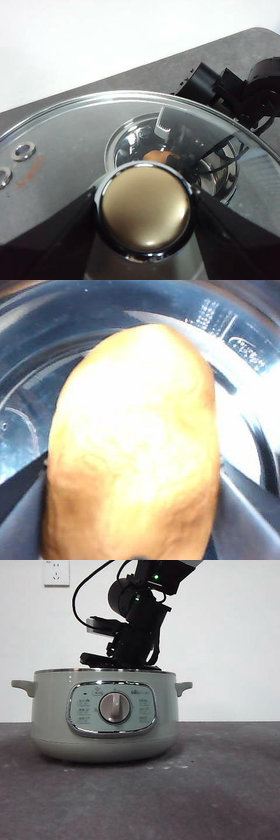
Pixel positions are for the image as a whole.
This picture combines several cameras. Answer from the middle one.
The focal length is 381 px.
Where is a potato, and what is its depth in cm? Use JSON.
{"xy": [132, 468], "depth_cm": 8.9}
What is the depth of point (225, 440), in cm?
17.2
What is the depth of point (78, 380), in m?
0.102
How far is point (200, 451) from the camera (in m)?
0.096
